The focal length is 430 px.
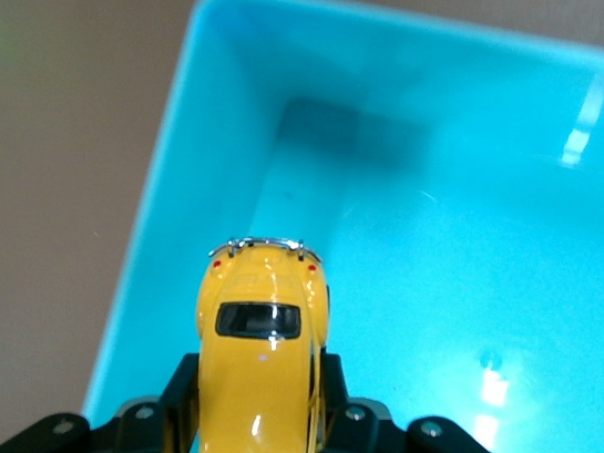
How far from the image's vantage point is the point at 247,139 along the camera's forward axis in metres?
0.226

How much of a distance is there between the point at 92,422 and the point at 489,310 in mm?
193

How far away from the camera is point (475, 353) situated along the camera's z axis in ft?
0.749

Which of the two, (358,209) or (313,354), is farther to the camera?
(358,209)

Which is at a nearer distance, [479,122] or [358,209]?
[479,122]

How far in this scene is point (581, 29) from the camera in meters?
0.215

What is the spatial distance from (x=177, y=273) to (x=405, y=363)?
0.132m

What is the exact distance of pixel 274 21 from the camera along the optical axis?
183mm

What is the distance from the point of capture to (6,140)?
0.303m

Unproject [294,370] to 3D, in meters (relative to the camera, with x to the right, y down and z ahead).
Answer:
(-0.003, 0.046, 0.137)

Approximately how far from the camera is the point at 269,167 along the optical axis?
10.08 inches

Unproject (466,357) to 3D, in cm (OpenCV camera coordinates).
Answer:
(8.7, 7.0, 23.0)

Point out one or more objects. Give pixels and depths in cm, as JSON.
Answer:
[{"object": "small yellow beetle car", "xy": [255, 339], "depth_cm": 13.7}]

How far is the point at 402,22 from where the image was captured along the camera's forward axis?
0.524 ft

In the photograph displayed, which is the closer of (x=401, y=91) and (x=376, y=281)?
(x=401, y=91)

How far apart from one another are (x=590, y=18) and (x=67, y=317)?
0.355 m

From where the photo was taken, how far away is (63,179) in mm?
291

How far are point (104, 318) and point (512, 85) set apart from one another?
0.269 meters
